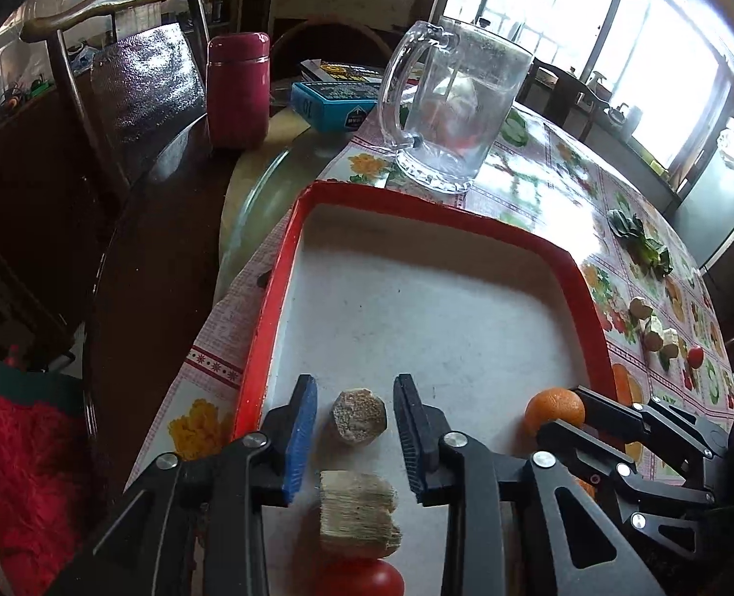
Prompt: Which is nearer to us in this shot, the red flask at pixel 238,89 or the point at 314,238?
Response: The point at 314,238 is nearer.

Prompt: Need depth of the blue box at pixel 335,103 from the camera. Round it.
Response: About 25 centimetres.

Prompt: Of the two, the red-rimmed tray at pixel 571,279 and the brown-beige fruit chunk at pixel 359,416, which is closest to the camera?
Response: The brown-beige fruit chunk, it seems.

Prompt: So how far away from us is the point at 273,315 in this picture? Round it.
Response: Roughly 12 centimetres.

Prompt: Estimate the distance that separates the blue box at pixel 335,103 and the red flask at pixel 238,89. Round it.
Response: My estimate is 10 centimetres.

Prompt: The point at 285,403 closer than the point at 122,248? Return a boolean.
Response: True

